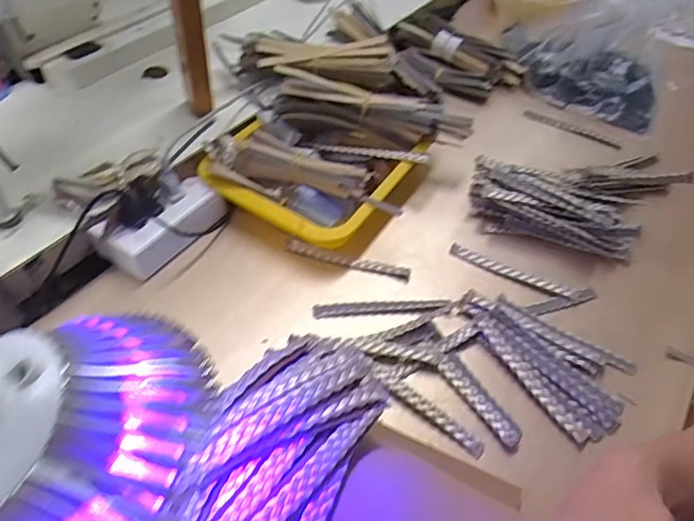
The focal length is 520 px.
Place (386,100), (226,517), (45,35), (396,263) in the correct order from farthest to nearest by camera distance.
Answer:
(45,35)
(386,100)
(396,263)
(226,517)

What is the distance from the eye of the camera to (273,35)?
688mm

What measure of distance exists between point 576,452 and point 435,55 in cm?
63.8

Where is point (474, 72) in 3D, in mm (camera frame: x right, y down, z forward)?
(196, -289, 798)

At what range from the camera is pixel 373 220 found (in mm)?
612

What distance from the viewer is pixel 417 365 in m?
0.467

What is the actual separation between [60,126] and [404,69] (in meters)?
0.460

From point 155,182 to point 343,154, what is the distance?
221 millimetres

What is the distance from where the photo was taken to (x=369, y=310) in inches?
19.97

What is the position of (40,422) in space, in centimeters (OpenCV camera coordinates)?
(-7.5, 3.9, 12.7)

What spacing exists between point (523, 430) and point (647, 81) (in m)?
0.579

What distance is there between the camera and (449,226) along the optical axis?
22.86 inches

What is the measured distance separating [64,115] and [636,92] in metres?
0.765

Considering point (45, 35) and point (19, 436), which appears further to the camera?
point (45, 35)

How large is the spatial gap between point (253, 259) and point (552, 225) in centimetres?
32.1

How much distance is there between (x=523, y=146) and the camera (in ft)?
2.475

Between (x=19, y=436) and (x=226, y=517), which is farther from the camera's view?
(x=226, y=517)

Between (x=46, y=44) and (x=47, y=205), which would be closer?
(x=47, y=205)

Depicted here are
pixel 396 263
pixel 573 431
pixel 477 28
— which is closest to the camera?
pixel 573 431

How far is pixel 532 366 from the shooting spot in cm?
46.7

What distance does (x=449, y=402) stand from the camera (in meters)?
0.449

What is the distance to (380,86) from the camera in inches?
28.26

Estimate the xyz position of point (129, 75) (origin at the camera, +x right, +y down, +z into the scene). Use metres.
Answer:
(-0.292, -0.248, 0.699)
